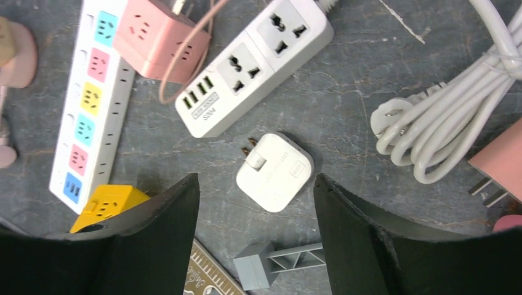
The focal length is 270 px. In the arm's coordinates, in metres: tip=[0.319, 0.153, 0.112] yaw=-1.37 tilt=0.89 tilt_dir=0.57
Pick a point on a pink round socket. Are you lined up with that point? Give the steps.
Pink round socket: pixel (508, 220)
Where the gripper would land if lowered vertically: (299, 160)
Error right in the image ≈ 0.143 m
Error up in the image ≈ -0.033 m
Image right, in the arm's axes = (cos(yaw), sin(yaw)) = (cos(-1.37), sin(-1.37)) = (0.199, -0.980)
Image up, in the arm's axes = (-sin(yaw), cos(yaw)) = (0.980, 0.199)
Move = error right × image right + error up × image up = 0.143 × (0.199, -0.980) + (-0.033) × (0.980, 0.199) = (-0.004, -0.147) m
Goal = tip + move = (0.319, 0.153) + (-0.004, -0.147) = (0.315, 0.006) m
Length of the move = √((-0.004)² + (-0.147)²) = 0.147 m
Lined up (within 0.02 m)? 0.147 ≥ 0.02, so no
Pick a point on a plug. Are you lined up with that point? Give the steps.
Plug: pixel (274, 173)
Where the gripper would land if lowered vertically: (299, 160)
Error right in the image ≈ -0.022 m
Error up in the image ≈ -0.013 m
Image right, in the arm's axes = (cos(yaw), sin(yaw)) = (cos(-1.37), sin(-1.37)) = (0.199, -0.980)
Image up, in the arm's axes = (-sin(yaw), cos(yaw)) = (0.980, 0.199)
Move = error right × image right + error up × image up = -0.022 × (0.199, -0.980) + (-0.013) × (0.980, 0.199) = (-0.017, 0.019) m
Goal = tip + move = (0.319, 0.153) + (-0.017, 0.019) = (0.302, 0.172) m
Length of the move = √((-0.017)² + 0.019²) = 0.025 m
Lined up (within 0.02 m)? 0.025 ≥ 0.02, so no
